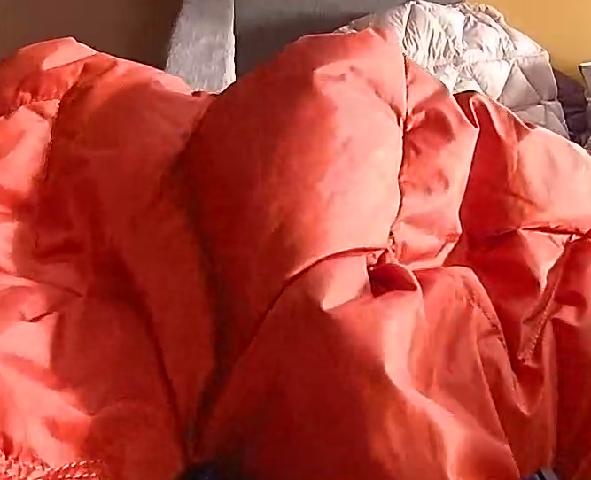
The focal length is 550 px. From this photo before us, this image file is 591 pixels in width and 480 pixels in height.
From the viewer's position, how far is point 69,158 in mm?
149

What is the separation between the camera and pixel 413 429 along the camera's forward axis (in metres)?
0.086

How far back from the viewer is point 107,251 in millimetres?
135

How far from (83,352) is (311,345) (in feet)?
0.190

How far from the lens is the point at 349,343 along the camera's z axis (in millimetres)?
94

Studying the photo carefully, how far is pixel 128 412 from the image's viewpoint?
11.4 cm

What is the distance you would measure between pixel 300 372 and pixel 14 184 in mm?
101

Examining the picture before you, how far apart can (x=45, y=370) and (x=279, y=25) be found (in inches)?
31.30

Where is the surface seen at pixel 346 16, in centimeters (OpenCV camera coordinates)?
(7.0, -36.0, 82.3)

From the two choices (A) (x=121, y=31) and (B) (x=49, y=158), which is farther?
(A) (x=121, y=31)

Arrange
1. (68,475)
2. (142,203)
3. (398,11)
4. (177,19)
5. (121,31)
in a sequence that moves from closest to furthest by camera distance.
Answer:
1. (68,475)
2. (142,203)
3. (177,19)
4. (398,11)
5. (121,31)

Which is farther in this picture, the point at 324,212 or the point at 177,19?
the point at 177,19

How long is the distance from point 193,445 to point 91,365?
30 millimetres

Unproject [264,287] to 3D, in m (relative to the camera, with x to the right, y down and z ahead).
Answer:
(-0.006, 0.009, 0.108)

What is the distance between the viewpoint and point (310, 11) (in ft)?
2.670

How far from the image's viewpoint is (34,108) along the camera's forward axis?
0.158m

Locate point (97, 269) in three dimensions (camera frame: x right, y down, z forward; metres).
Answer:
(-0.051, 0.006, 0.135)

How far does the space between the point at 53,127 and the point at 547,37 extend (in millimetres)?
934

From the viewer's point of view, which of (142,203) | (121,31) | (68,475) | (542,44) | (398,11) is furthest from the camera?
(121,31)

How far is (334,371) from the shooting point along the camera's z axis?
94 mm

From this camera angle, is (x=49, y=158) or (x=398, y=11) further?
(x=398, y=11)

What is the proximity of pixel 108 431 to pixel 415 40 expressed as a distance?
0.661 meters

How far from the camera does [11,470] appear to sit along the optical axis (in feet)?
0.321
